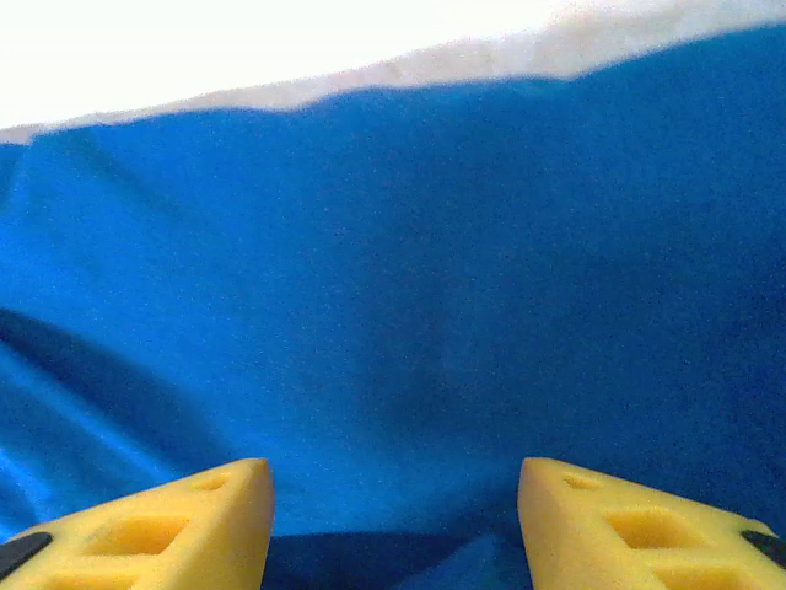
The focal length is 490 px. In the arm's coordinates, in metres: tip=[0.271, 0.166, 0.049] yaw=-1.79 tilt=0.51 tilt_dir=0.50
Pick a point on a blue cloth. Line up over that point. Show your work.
Blue cloth: at (397, 294)
Going straight down, the gripper lands at: (439, 430)
Gap right in the picture: about -0.012 m
Gap up in the picture: about 0.034 m
Picture right, in the arm's axes = (cos(yaw), sin(yaw)) = (cos(-1.79), sin(-1.79)) = (-0.217, -0.976)
Picture up, in the arm's axes = (-sin(yaw), cos(yaw)) = (0.976, -0.217)
Move = gap right * picture right + gap up * picture up = -0.012 * (-0.217, -0.976) + 0.034 * (0.976, -0.217) = (0.036, 0.004) m
New position = tip + move = (0.271, 0.166) + (0.036, 0.004) = (0.307, 0.170) m
Distance to move = sqrt(0.036^2 + 0.004^2) = 0.036 m
Lined up before the move (within 0.02 m)? 0.036 >= 0.02, so no
